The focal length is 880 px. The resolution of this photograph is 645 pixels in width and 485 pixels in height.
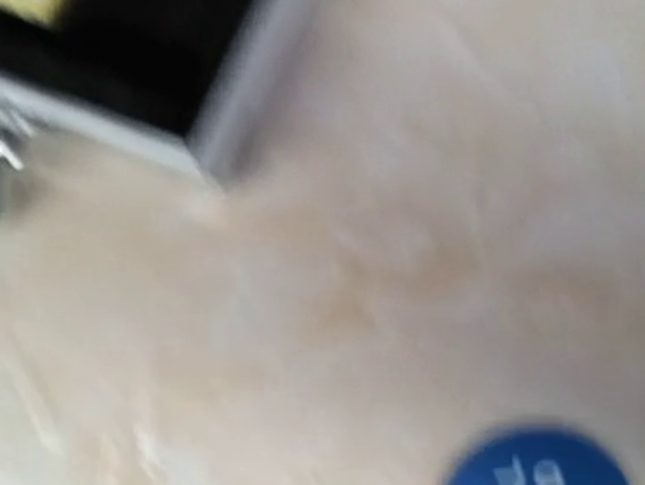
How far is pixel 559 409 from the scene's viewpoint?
206mm

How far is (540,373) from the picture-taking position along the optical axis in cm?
20.7

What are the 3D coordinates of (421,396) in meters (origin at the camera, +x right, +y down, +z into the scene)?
(0.024, 0.037, 0.210)

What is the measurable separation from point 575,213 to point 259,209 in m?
0.078

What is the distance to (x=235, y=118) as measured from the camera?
0.195 meters

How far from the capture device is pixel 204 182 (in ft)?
0.724

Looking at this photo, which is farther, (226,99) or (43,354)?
(43,354)

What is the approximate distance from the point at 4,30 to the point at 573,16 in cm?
14.1

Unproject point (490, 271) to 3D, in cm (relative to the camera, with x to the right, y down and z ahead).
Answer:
(4.1, 0.7, 21.1)

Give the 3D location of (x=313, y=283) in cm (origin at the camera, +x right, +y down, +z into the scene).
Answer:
(-0.2, 1.0, 21.5)

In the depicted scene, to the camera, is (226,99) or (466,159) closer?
(226,99)

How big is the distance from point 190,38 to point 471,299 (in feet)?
0.297

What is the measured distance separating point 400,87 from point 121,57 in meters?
0.069

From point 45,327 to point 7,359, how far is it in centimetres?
1.4

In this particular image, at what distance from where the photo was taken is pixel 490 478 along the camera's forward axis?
0.205 m

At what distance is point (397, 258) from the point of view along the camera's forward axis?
0.700 ft

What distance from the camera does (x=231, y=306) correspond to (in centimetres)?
21.7

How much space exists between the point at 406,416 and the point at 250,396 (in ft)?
0.125

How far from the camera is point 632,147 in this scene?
0.688 feet

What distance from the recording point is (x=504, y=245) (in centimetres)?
21.1
